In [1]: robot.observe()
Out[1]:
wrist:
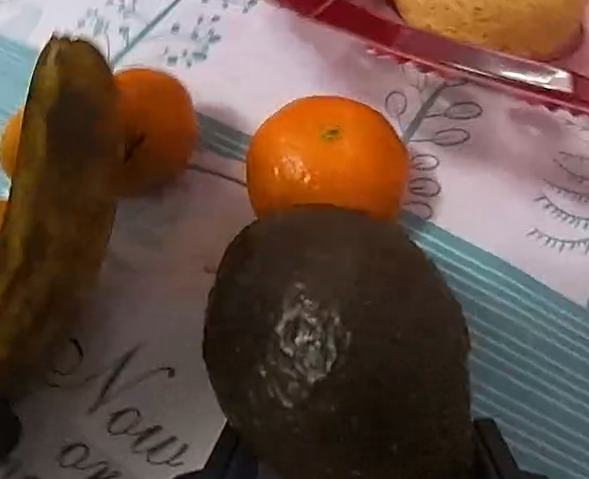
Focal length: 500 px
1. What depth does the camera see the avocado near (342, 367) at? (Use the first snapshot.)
8.1cm
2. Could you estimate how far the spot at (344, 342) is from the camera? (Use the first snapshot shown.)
8.2cm
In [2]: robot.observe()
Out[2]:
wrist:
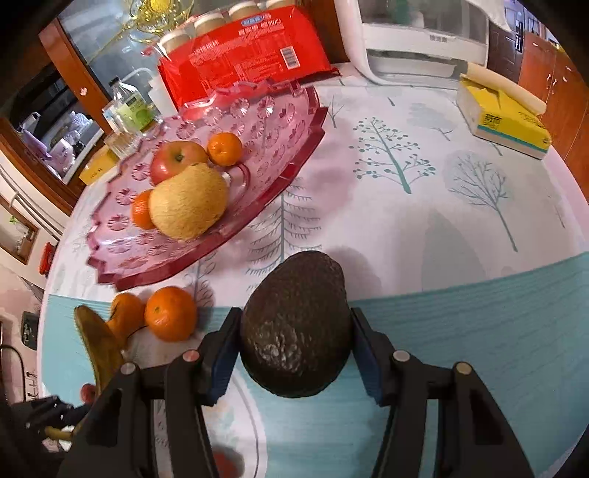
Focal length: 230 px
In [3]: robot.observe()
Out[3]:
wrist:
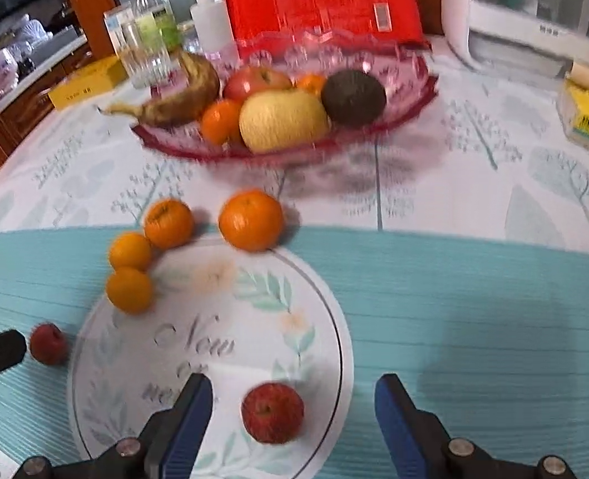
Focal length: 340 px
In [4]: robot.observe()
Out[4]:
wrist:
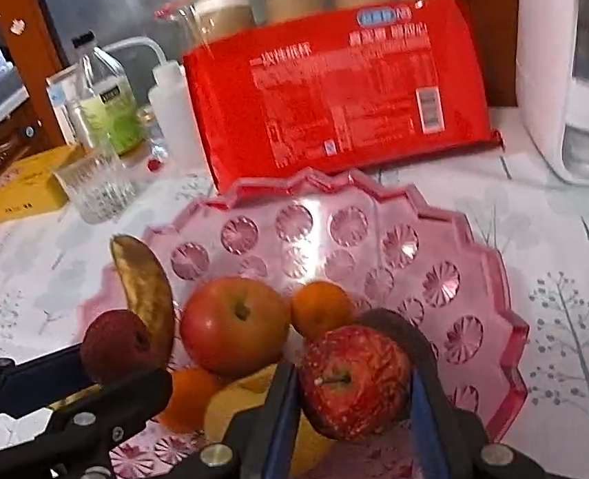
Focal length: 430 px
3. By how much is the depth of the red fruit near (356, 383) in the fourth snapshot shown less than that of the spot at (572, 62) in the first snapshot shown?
7.8cm
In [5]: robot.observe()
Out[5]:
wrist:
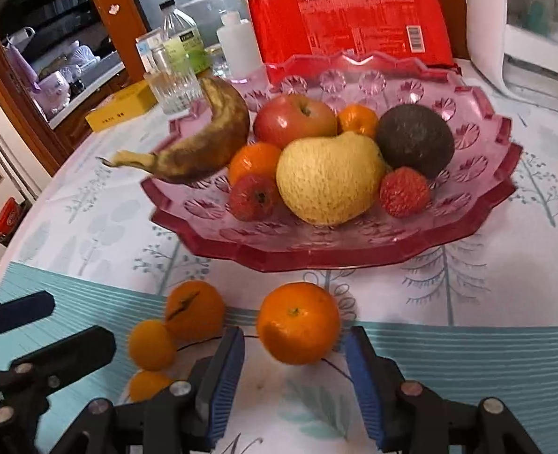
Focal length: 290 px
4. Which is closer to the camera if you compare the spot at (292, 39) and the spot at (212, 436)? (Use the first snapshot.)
The spot at (212, 436)
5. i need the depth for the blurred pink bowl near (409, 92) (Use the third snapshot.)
27.5cm
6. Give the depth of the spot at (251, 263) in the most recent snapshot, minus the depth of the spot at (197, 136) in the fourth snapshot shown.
-37.1cm
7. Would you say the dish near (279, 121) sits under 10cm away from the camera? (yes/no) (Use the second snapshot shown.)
No
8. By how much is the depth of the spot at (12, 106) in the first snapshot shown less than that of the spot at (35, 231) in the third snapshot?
12.0cm
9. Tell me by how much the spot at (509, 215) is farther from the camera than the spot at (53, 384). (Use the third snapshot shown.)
4.4cm
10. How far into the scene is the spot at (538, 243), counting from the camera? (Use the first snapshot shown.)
14.8cm
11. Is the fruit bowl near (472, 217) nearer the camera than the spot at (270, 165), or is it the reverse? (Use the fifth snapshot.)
The fruit bowl near (472, 217)
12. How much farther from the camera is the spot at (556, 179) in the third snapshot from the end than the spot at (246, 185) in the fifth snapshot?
8.0cm
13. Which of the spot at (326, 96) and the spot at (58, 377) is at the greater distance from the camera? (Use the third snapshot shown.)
The spot at (326, 96)
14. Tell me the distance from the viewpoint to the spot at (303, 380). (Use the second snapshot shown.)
8.2cm
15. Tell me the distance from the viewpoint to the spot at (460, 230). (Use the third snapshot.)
23.5cm
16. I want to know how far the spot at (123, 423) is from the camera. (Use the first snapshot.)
13.1cm
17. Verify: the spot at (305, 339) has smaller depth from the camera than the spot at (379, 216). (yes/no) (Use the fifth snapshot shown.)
Yes
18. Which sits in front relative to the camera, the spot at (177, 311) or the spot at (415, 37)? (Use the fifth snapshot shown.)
The spot at (177, 311)
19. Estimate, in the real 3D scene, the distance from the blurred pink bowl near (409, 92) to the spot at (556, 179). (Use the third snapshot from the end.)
16.9cm
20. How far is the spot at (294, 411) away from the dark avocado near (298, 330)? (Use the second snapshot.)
8.5cm
